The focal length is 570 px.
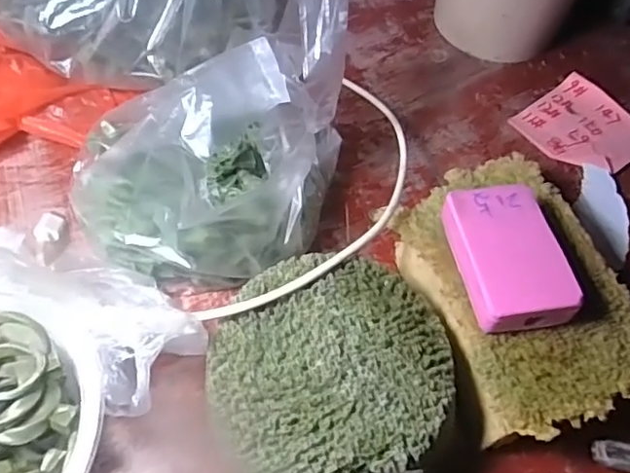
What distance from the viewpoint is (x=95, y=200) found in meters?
0.287

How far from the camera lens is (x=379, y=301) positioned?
0.849 feet

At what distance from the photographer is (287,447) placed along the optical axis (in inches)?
8.95

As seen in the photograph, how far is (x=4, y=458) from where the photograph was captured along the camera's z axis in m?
0.237

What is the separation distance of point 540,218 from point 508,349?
6.3cm

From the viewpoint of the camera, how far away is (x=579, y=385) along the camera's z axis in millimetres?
252

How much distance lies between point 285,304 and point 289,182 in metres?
0.062

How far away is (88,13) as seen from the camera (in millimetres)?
341

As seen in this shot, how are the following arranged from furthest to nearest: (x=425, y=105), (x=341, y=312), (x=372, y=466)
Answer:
1. (x=425, y=105)
2. (x=341, y=312)
3. (x=372, y=466)

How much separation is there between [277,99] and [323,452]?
0.149 metres

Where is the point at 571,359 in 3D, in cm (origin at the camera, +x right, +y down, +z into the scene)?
(11.4, 5.4, 25.7)

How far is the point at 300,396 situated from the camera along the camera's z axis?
0.777ft

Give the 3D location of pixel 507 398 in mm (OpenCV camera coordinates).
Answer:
(82, 68, 250)

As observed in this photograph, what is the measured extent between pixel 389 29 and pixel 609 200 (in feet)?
0.678

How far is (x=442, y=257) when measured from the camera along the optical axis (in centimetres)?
27.8

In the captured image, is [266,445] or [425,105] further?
[425,105]

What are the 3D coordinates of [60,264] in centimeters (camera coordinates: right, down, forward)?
(-12.1, 1.2, 28.4)

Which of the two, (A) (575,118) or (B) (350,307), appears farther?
(A) (575,118)

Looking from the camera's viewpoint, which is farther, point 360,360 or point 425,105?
point 425,105

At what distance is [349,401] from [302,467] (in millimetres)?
29

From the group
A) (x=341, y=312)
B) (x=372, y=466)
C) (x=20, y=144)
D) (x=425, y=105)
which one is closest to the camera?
(x=372, y=466)

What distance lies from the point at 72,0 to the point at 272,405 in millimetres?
266

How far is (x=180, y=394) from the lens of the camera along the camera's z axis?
28.5cm
